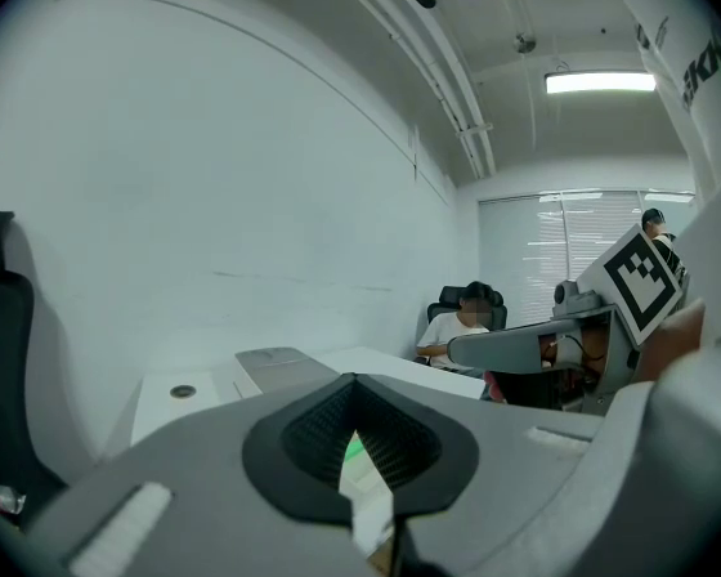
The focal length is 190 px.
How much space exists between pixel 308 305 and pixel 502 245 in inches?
103.12

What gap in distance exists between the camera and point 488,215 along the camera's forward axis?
2341 mm

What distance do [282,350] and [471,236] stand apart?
2.752 metres

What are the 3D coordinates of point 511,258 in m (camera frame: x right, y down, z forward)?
(1.958, -0.378, 2.140)

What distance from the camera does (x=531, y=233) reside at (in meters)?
1.985

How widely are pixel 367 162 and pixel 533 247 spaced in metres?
2.355

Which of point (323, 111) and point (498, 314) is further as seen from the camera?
point (498, 314)

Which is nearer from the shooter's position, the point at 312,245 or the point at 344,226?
the point at 312,245

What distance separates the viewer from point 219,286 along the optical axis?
52.7cm

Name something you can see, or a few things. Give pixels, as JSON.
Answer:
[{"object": "package", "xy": [352, 451]}]

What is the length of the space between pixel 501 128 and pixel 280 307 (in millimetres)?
3837

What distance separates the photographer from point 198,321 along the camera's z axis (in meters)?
0.480

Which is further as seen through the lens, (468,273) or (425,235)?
(468,273)

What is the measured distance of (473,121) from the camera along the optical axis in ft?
4.816

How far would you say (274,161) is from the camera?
0.622m

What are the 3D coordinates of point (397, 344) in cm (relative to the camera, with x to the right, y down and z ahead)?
(25.8, 39.5, 132.9)

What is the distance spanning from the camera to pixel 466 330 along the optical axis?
1241 mm

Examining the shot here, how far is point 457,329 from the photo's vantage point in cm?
126.4
